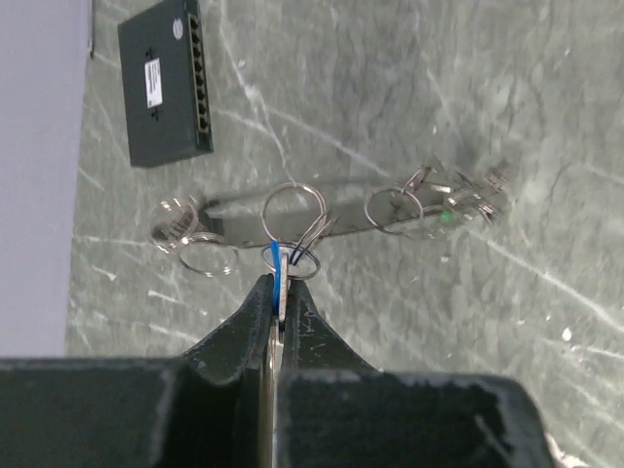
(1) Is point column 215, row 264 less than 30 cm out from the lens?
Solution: No
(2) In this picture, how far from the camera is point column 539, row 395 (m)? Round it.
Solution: Depth: 0.30 m.
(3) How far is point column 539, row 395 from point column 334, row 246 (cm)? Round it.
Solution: Just about 19 cm.
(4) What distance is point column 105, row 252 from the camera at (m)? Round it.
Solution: That's 0.52 m.
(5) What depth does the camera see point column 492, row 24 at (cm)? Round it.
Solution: Maybe 30 cm.
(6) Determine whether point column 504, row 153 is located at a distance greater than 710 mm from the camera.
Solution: No
